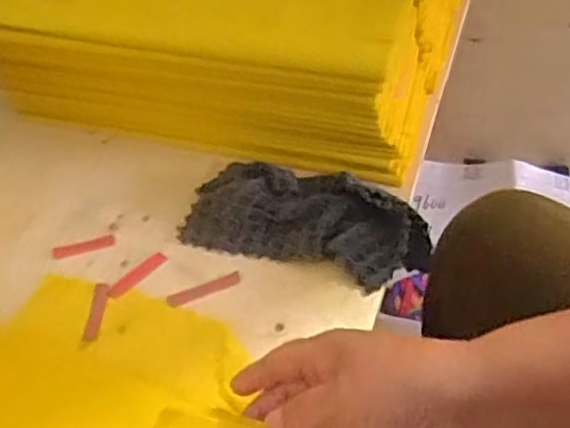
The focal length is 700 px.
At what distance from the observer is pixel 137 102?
590mm

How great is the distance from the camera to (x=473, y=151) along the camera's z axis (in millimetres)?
1016

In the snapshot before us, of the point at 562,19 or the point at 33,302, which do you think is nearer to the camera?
the point at 33,302

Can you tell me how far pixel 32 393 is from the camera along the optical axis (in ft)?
1.462

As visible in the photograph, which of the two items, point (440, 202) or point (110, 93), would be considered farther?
point (440, 202)

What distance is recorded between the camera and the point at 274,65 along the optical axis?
0.504m

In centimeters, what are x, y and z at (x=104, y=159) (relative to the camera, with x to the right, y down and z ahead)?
(-16.2, -5.0, 62.6)

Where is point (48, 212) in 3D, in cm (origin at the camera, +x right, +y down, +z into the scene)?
(-19.8, -0.1, 58.3)

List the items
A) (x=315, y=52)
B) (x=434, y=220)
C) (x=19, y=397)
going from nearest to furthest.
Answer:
(x=19, y=397), (x=315, y=52), (x=434, y=220)

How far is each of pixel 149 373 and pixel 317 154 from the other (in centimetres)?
22.9

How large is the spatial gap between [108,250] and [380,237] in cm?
20.6

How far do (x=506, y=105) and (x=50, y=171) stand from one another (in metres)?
0.621

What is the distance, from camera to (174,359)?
0.468 metres

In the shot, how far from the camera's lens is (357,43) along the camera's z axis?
0.492 metres

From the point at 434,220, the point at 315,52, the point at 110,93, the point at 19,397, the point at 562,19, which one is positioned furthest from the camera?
the point at 434,220

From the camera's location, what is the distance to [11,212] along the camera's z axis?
58.0 centimetres

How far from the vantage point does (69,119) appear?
0.635m

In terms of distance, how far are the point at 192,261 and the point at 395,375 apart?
0.224 m

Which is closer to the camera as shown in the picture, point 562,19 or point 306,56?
point 306,56

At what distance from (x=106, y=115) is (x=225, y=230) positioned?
169mm

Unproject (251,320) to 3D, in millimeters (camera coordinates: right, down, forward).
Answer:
(-24, 73, 493)

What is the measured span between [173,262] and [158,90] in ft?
0.473

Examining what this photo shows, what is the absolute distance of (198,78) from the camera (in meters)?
0.539
